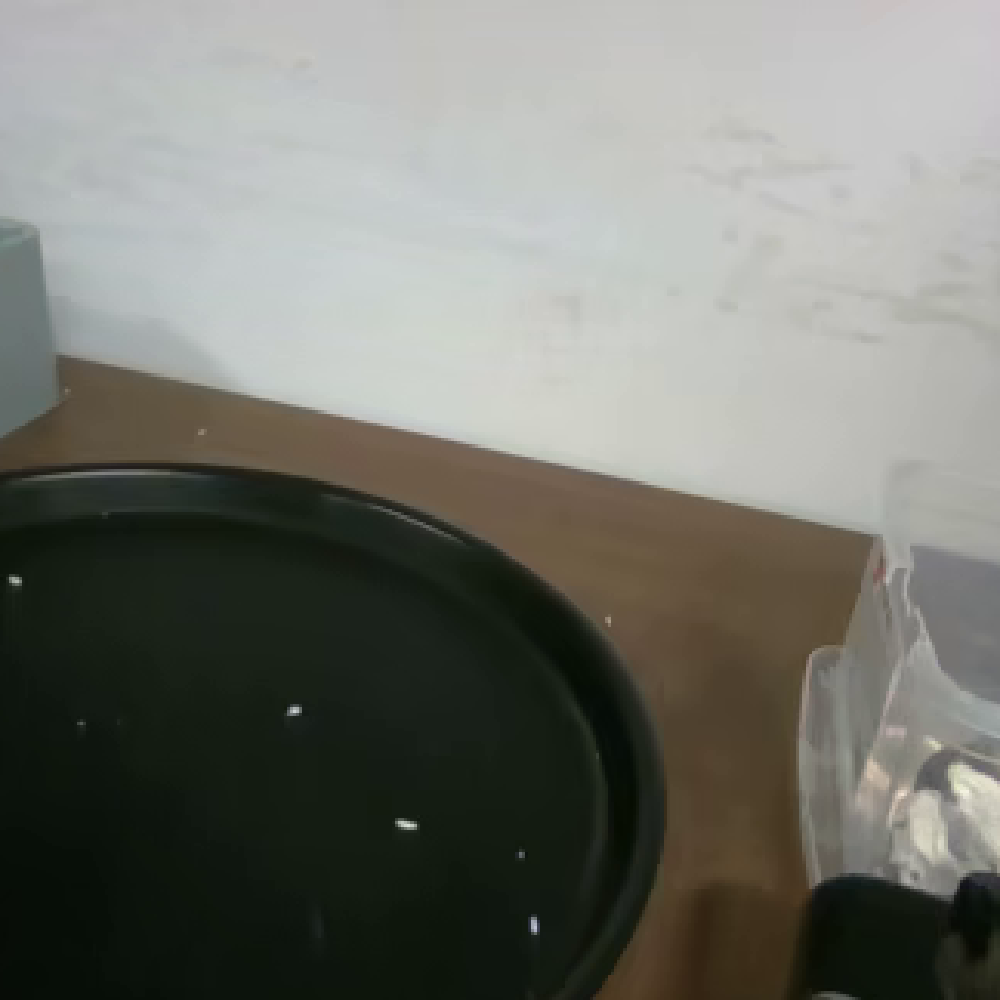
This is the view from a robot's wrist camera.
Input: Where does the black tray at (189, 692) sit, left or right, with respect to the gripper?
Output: Left.
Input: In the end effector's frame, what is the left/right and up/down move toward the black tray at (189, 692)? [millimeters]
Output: Left 104mm, down 137mm.
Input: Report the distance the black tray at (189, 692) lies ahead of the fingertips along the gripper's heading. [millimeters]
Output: 255mm.
